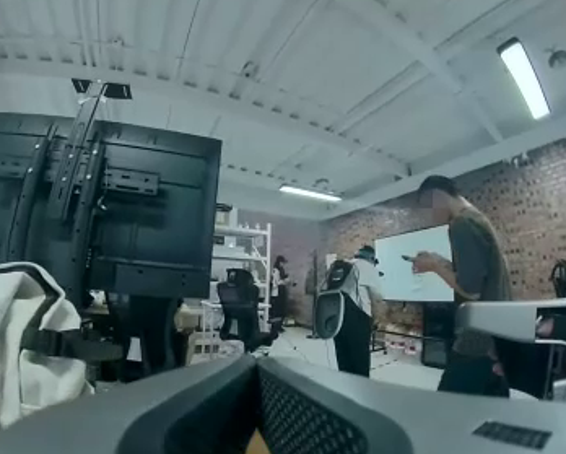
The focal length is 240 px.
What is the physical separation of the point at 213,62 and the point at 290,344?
13.438 feet

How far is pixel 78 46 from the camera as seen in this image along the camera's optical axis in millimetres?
1445

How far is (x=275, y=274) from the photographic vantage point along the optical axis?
16.493 ft

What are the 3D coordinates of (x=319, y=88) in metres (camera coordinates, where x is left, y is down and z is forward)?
(-0.395, -1.409, 2.334)

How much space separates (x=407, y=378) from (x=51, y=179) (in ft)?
11.095

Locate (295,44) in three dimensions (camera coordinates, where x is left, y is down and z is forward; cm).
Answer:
(-13.5, -153.1, 180.8)

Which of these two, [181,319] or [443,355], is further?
[443,355]

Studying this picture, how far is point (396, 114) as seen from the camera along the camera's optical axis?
8.859ft

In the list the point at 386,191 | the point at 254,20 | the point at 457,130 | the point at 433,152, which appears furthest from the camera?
the point at 386,191

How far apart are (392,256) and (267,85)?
8.758ft

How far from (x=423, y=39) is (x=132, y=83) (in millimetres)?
2660

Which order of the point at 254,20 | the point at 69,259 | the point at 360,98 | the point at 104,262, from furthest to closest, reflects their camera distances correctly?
the point at 360,98 > the point at 254,20 > the point at 104,262 > the point at 69,259

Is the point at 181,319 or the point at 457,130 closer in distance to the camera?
the point at 181,319

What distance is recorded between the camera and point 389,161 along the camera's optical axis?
12.162ft

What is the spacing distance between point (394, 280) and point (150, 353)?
9.909 ft

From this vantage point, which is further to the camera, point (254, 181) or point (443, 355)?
point (254, 181)

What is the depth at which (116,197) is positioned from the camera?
0.771 m

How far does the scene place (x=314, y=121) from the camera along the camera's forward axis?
289.9 cm

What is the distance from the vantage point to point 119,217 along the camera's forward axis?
0.784m

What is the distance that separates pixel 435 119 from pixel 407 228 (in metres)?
1.733

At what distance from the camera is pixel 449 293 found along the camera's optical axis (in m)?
2.540

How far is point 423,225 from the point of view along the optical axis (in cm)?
356.9

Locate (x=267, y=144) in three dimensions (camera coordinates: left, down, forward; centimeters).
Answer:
(20.6, -118.5, 339.8)
